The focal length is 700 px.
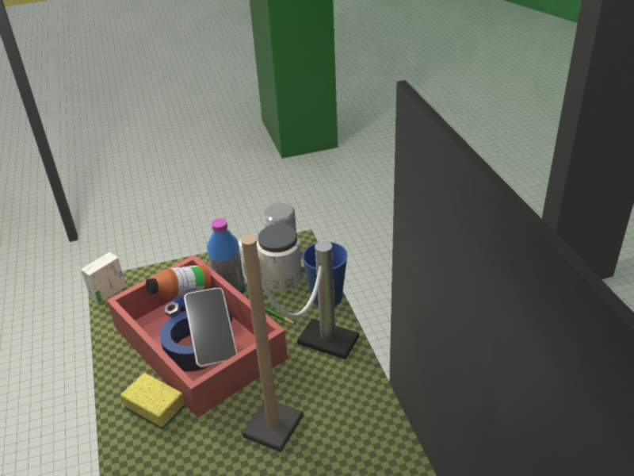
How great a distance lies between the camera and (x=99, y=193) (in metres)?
3.05

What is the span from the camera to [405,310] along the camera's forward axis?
5.734ft

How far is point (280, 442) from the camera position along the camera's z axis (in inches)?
44.55

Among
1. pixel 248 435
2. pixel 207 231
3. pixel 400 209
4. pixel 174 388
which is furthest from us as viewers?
pixel 207 231

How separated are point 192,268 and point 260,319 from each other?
39.9 centimetres

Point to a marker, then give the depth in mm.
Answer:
(277, 315), 1375 mm

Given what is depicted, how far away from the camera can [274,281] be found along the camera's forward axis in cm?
142.2

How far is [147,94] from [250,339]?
9.171 ft

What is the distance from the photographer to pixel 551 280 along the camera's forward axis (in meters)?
1.03

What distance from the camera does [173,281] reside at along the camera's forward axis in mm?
1327

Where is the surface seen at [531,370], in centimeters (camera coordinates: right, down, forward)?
(35.7, 22.0, 115.8)

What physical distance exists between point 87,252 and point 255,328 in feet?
6.17

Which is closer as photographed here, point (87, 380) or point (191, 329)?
point (191, 329)

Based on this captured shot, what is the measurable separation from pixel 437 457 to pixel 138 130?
7.837ft

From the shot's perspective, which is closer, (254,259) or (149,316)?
(254,259)

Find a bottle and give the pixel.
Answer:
[226,255]

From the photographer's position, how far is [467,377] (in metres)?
1.44

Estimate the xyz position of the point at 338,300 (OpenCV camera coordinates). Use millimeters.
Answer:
(42, 125, 1395)

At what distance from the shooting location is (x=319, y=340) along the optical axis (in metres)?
1.31
